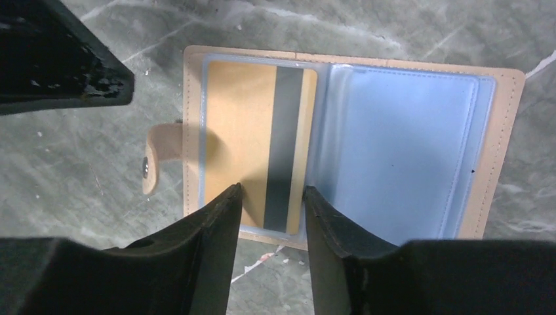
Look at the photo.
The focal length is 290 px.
What's the 3D distance the card holder @ (508, 131) to the gold-brown card @ (242, 131)? Give it in centimeters. Digits only. -> 12.8
The spot at pixel (117, 84) — depth? Give it in centimeters. Digits only. -> 10.5
Report the depth value at the gold-brown card @ (242, 131). Give it in centimeters. Digits only. -> 15.0
